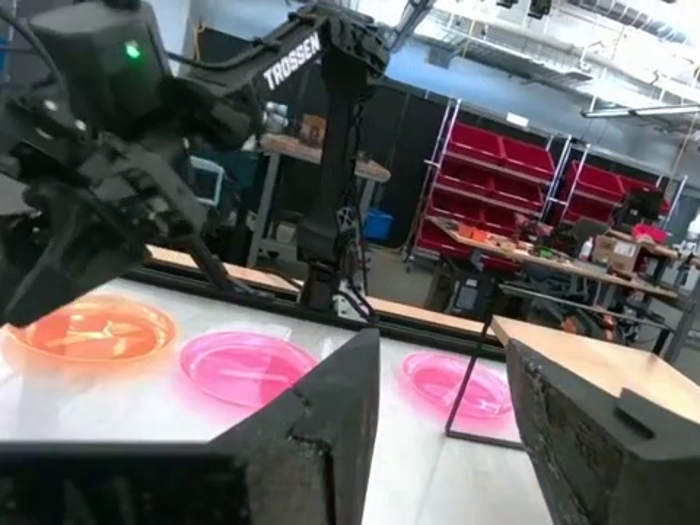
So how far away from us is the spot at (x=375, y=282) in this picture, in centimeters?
364.5 cm

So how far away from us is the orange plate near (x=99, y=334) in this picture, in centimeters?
52.1 cm

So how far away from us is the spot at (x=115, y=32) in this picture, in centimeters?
32.4 cm

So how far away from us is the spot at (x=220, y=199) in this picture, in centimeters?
266.6 cm

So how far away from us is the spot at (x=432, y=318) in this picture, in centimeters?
82.0 cm

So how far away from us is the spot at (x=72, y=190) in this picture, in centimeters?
29.7 cm

